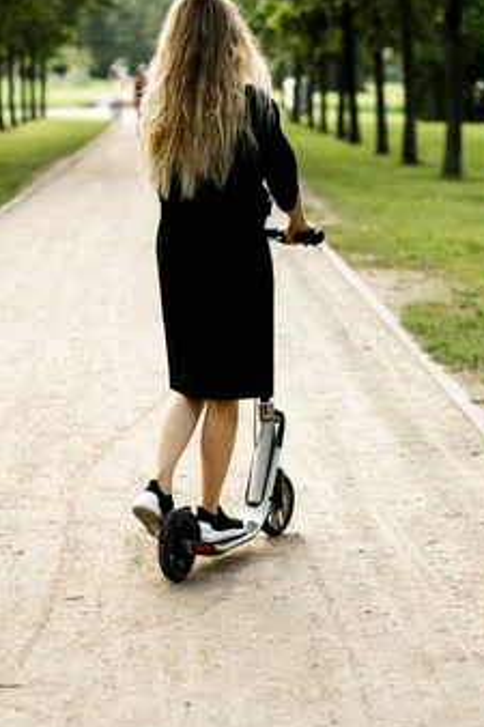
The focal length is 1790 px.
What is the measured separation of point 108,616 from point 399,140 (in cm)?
4729

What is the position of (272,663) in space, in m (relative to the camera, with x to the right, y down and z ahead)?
(0.09, 0.90, 5.36)

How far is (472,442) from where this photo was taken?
8731 mm

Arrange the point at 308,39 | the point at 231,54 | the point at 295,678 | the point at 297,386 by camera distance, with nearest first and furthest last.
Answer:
the point at 295,678
the point at 231,54
the point at 297,386
the point at 308,39

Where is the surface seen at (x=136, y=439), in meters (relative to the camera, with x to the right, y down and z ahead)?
(-0.51, 0.37, 8.71)

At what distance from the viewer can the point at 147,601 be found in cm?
606

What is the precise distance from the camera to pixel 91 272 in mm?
16359

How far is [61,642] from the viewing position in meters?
5.60

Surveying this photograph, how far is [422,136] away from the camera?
2164 inches

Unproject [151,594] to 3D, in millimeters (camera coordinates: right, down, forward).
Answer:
(-309, 791, 6143)

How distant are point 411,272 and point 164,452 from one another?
10239mm

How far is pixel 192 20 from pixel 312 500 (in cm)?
229

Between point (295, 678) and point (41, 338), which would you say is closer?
point (295, 678)

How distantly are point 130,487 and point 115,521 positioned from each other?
0.59 metres

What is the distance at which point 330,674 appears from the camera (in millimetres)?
5254

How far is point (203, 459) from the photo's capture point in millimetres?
6553

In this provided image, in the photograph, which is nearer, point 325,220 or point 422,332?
point 422,332

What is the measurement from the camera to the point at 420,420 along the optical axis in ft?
30.4

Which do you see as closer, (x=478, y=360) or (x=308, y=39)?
(x=478, y=360)

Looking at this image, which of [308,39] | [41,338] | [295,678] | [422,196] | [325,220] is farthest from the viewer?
[308,39]

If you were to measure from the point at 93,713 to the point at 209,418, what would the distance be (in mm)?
1783

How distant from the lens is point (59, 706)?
16.4 feet

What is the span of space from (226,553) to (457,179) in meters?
25.0
